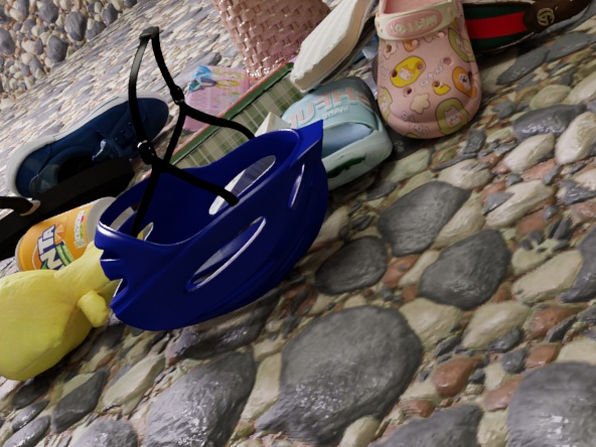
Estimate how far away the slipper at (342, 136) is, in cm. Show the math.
Edge pixels: (314, 89), (370, 171)
Actual size across the line of sight ≈ 9.7 cm
Size in pixels = √((370 - 314)² + (171 - 89)²) = 99 px
Focal length ≈ 920 px
Distance from the camera = focal length · actual size / size in pixels = 920 · 9.7 / 99 = 90.1 cm
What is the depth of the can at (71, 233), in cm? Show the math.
Edge pixels: (21, 237), (115, 200)
Actual size across the line of sight ≈ 11.2 cm
Size in pixels = √((115 - 21)² + (237 - 200)²) = 101 px
Distance from the camera = focal length · actual size / size in pixels = 920 · 11.2 / 101 = 102.0 cm
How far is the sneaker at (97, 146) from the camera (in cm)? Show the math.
Edge pixels: (7, 186), (167, 106)
Actual size across the line of sight ≈ 25.4 cm
Size in pixels = √((167 - 7)² + (186 - 106)²) = 179 px
Distance from the camera = focal length · actual size / size in pixels = 920 · 25.4 / 179 = 130.5 cm
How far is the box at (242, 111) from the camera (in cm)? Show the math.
Edge pixels: (157, 152), (291, 65)
Actual size across the line of sight ≈ 17.6 cm
Size in pixels = √((291 - 157)² + (152 - 65)²) = 160 px
Distance from the camera = focal length · actual size / size in pixels = 920 · 17.6 / 160 = 101.2 cm
